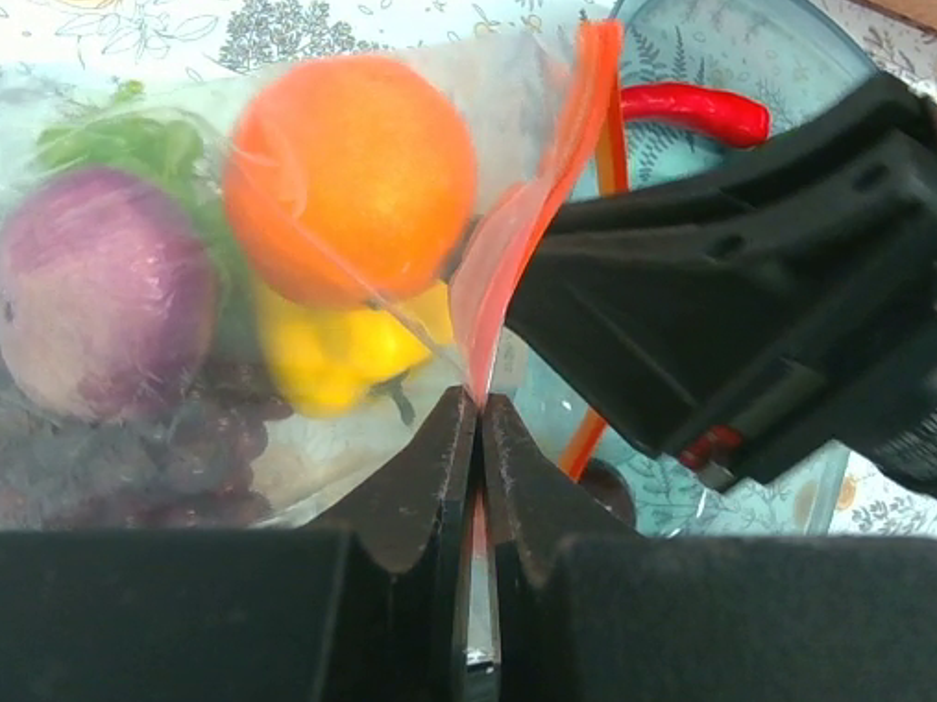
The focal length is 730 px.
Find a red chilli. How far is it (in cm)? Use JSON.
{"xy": [693, 108], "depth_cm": 41.6}
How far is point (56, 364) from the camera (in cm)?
25.7
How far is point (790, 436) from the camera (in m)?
0.174
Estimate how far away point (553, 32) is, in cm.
39.6
